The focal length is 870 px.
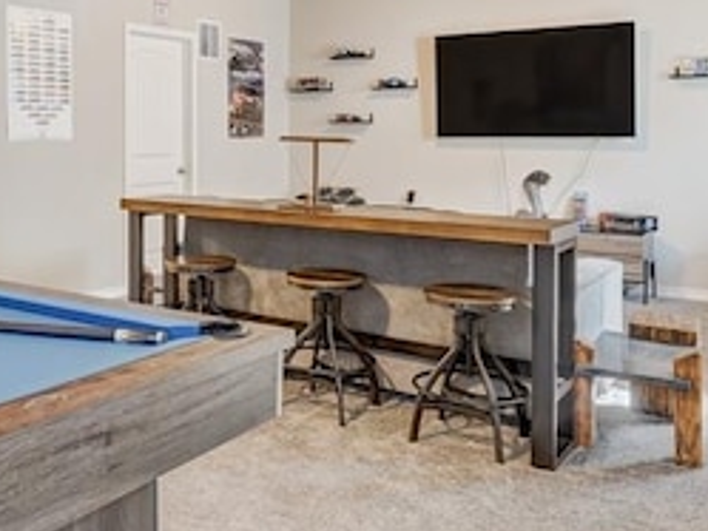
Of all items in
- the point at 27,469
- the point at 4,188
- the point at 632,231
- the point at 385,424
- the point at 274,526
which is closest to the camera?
the point at 27,469

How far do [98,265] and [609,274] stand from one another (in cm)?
329

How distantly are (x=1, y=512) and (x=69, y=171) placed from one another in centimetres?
473

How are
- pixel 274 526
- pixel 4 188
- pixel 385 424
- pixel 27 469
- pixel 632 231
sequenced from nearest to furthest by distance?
pixel 27 469 < pixel 274 526 < pixel 385 424 < pixel 4 188 < pixel 632 231

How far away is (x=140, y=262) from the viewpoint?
4327mm

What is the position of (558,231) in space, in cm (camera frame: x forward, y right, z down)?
(336, 70, -14)

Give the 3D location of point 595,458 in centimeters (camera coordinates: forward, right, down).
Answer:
(359, 84, 68)

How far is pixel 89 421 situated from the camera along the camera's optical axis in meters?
1.27

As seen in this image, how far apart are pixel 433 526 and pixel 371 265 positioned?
139cm

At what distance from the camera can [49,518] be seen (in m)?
1.22

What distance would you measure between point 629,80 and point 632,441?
3.66 meters

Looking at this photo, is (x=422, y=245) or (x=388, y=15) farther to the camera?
(x=388, y=15)

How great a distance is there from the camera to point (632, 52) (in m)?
6.70

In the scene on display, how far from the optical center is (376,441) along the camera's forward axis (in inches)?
140

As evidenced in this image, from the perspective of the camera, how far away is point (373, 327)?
13.3ft

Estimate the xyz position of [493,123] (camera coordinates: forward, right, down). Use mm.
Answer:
(7156, 1054, -1142)

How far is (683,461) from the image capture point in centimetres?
355

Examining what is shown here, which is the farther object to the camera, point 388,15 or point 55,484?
point 388,15

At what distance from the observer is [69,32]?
5.41m

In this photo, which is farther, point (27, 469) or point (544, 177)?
point (544, 177)

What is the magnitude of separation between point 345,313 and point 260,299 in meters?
0.47

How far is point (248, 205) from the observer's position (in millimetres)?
3923

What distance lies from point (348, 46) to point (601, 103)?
213 centimetres
